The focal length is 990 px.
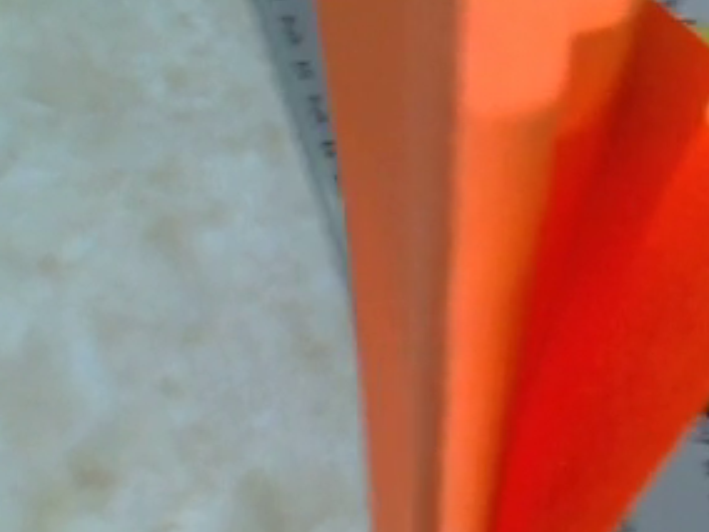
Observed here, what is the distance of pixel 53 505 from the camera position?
35.8cm

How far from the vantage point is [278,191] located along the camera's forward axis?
1.899ft

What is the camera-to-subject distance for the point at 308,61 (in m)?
0.662

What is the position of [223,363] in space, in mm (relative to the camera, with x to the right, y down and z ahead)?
(-63, 48, 483)

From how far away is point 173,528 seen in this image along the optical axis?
1.359 feet

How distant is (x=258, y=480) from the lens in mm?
481

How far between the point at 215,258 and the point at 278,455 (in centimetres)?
10.5

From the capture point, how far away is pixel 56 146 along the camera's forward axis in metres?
0.415

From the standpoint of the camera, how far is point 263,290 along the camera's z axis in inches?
21.02

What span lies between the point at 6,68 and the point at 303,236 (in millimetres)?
228

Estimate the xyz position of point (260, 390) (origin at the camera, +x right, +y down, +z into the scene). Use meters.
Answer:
(-0.047, 0.064, 0.505)

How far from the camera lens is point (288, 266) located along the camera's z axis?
568mm

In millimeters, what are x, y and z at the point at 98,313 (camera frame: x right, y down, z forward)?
(-104, 20, 410)

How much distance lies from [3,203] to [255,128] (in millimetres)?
216

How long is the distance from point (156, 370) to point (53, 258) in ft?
0.229

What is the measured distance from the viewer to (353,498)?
565mm
